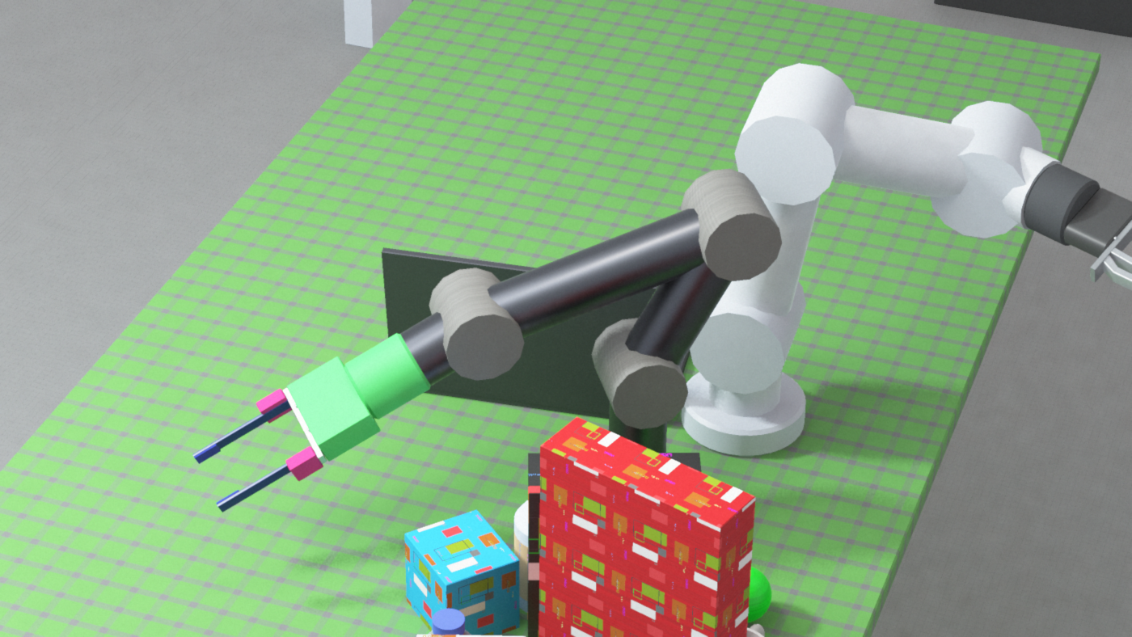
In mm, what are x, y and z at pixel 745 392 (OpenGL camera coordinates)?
(191, -79, -2868)

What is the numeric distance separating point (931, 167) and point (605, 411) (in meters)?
0.459

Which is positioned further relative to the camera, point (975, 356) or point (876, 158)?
point (975, 356)

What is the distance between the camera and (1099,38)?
547.0 centimetres

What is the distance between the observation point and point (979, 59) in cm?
364.7

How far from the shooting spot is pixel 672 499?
2333 millimetres

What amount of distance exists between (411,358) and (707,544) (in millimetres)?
456

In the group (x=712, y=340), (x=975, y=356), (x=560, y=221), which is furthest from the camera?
(x=560, y=221)

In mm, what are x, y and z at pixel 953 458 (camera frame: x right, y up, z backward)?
(619, -224, -4299)

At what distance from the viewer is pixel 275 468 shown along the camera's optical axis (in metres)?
2.880

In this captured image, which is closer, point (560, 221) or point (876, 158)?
point (876, 158)

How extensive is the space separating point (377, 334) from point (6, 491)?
0.479 m

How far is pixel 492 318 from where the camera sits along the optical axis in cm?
263.3

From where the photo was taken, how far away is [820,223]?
10.821 ft

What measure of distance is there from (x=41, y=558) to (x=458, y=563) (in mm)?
452

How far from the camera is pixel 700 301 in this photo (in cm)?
265.8

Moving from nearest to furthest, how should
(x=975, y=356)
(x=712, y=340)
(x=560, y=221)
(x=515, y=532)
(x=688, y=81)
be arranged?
(x=515, y=532) < (x=712, y=340) < (x=975, y=356) < (x=560, y=221) < (x=688, y=81)

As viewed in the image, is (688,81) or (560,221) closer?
(560,221)

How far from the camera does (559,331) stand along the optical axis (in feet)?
9.475

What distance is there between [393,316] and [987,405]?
1737mm

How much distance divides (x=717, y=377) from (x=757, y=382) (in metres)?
0.043

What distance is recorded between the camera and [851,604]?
2706 mm

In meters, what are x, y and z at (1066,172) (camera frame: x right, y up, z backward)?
(0.517, 0.151, -2.775)
